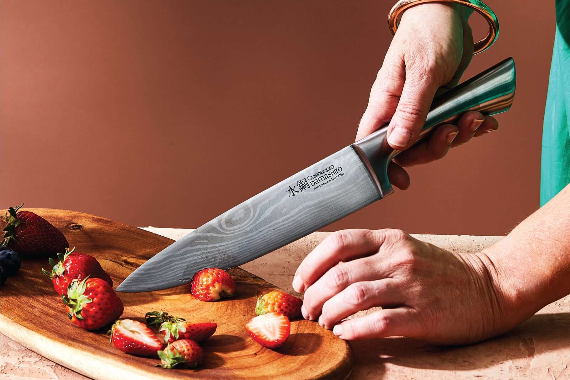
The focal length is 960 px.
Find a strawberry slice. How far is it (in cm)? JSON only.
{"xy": [134, 337], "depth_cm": 58.7}
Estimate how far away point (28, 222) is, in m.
0.725
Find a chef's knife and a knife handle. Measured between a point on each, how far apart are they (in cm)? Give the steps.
Chef's knife: pixel (311, 192), depth: about 69.3 cm
Knife handle: pixel (441, 112), depth: about 70.3 cm
Gap across the image: about 11.1 cm
Depth gap = 70.3 - 69.3 = 1.0 cm
Straight-line distance = sqrt(gap across the image^2 + depth gap^2) = sqrt(11.1^2 + 1.0^2) = 11.1 cm
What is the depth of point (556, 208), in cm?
60.6
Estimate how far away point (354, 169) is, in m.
0.696
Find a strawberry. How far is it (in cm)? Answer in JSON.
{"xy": [179, 327], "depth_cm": 58.4}
